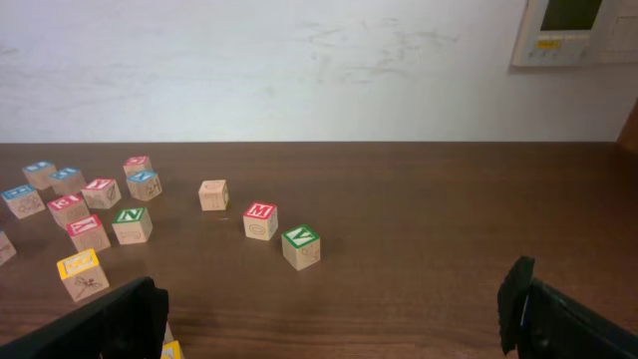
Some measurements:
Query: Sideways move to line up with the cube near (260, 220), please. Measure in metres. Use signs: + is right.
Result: -0.064
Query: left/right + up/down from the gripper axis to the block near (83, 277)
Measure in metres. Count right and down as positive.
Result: [-0.220, 0.139]
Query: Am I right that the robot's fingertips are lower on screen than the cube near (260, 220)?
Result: yes
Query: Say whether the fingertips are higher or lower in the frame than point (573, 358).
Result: higher
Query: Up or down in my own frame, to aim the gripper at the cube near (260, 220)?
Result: down
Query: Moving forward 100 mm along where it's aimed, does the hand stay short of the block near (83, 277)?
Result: yes
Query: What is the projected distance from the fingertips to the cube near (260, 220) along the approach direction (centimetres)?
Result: 24.0
